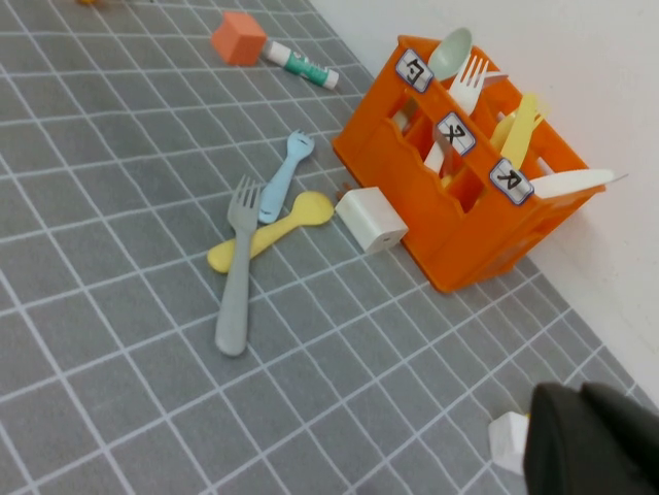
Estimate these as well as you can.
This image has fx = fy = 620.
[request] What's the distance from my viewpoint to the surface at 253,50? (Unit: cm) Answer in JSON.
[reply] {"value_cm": 64.1}
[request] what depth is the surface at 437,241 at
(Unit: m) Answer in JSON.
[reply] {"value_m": 0.560}
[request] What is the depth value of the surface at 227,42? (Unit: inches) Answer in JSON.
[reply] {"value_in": 24.5}
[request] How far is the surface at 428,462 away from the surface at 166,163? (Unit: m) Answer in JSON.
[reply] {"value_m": 0.296}
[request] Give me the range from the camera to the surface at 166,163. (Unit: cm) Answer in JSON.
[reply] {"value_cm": 48.5}
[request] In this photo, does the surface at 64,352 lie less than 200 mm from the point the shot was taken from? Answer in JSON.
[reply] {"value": false}
